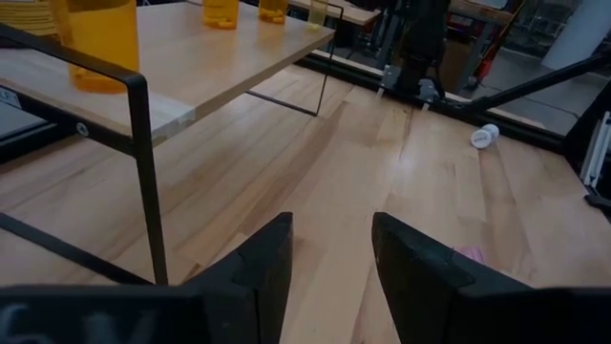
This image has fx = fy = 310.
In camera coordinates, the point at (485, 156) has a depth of 58.4 centimetres.
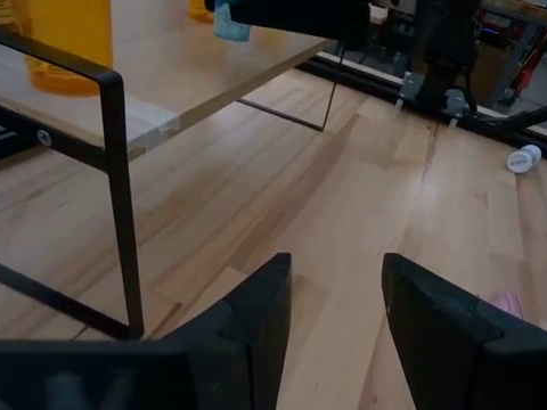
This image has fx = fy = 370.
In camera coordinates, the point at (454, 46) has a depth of 60.4 centimetres.
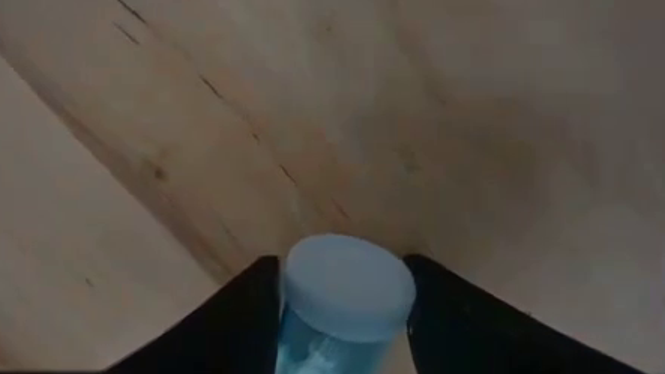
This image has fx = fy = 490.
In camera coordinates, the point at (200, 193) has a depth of 10.6 centimetres.
